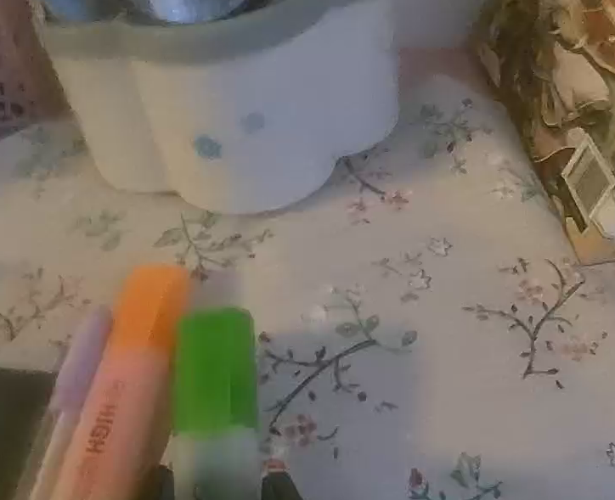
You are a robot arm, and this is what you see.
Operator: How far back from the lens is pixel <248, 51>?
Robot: I'd say 20.4 cm.
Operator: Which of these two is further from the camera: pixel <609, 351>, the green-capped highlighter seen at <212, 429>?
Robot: Pixel <609, 351> sits farther back.
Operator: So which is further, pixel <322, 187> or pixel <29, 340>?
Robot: That would be pixel <322, 187>.
